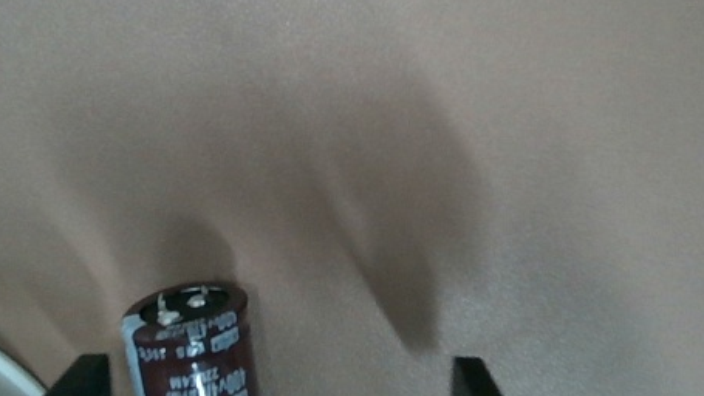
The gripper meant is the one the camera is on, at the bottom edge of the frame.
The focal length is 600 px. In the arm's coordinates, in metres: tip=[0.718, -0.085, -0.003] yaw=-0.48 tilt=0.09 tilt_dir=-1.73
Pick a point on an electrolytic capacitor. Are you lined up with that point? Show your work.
Electrolytic capacitor: pixel (200, 392)
Where the gripper would land: (281, 389)
Error right in the picture: about -0.017 m
Error up in the picture: about 0.015 m
Picture right, in the arm's axes = (cos(yaw), sin(yaw)) = (cos(-0.48), sin(-0.48)) = (0.887, -0.462)
Picture up, in the arm's axes = (-sin(yaw), cos(yaw)) = (0.462, 0.887)
Move = error right * picture right + error up * picture up = -0.017 * (0.887, -0.462) + 0.015 * (0.462, 0.887) = (-0.008, 0.021) m
Target = tip + move = (0.718, -0.085) + (-0.008, 0.021) = (0.710, -0.064) m
Distance to move = sqrt((-0.008)^2 + 0.021^2) = 0.022 m
Lined up (within 0.02 m)? 0.022 >= 0.02, so no
